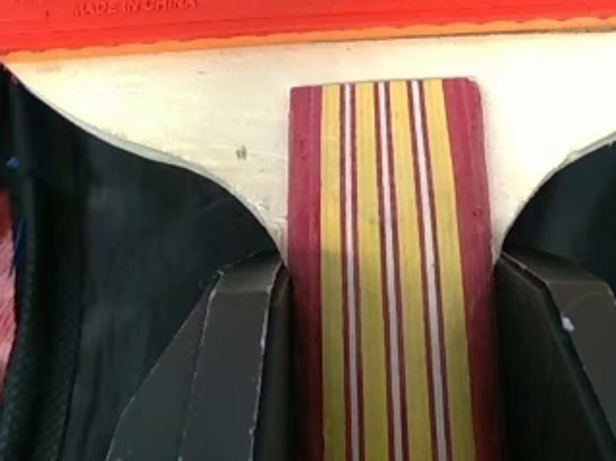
What depth would a depth sensor at the camera report for the surface at (28,43)? Use millimeters.
Answer:
104
From the viewpoint of this shot, is the surface at (10,188) under 59 millimetres away? Write 1 for yes and 0 for no.
Answer:
0
Now find how far the surface at (28,43) is from the surface at (533,120). Use millimeters.
Answer:
69
What is the depth value of the surface at (209,294)? Use millimeters.
Answer:
83
